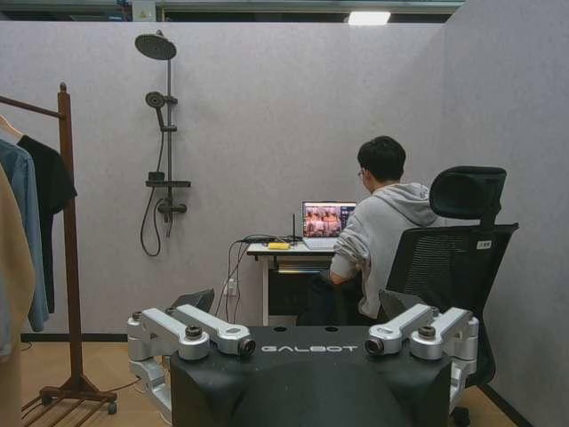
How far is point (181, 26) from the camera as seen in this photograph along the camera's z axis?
2.265 meters

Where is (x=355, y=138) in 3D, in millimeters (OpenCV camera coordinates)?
(499, -520, 2336)

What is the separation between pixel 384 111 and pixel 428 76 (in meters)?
0.377

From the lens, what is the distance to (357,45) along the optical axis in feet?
7.537

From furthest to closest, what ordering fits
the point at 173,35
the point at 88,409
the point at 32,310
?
the point at 173,35 > the point at 88,409 > the point at 32,310

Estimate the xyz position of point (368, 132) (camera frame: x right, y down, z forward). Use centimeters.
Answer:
(58.8, -56.1, 233.1)

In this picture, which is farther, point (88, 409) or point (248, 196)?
point (248, 196)

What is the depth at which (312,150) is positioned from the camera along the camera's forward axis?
7.685 feet

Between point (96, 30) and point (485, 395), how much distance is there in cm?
318.1

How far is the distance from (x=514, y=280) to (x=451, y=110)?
1151 mm

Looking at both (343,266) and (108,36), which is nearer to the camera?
(343,266)

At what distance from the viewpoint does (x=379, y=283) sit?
1.281 m

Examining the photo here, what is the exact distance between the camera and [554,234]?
133.9 centimetres

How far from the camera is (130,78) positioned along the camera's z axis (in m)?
2.316

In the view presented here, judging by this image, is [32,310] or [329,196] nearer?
[32,310]

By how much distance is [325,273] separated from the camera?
56.60 inches

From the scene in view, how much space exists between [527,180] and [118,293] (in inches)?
97.48

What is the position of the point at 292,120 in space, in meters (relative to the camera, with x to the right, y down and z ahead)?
(0.081, -0.638, 2.330)

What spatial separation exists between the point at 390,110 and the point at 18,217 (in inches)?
83.42

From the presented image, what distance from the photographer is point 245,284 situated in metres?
2.383

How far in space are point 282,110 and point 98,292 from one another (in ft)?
5.845

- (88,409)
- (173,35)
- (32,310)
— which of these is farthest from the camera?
(173,35)

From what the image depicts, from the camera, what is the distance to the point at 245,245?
7.810ft
